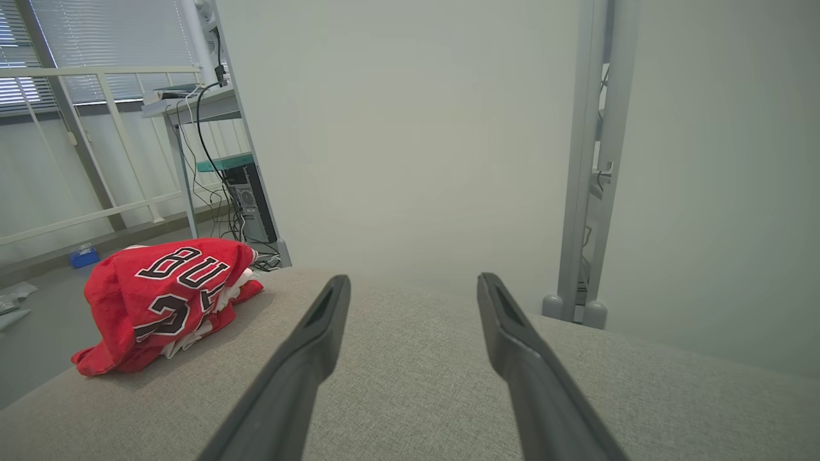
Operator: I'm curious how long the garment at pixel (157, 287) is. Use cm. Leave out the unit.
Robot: 20.3
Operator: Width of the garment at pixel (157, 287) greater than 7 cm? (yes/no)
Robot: yes
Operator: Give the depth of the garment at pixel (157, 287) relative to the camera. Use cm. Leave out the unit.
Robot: 33.1
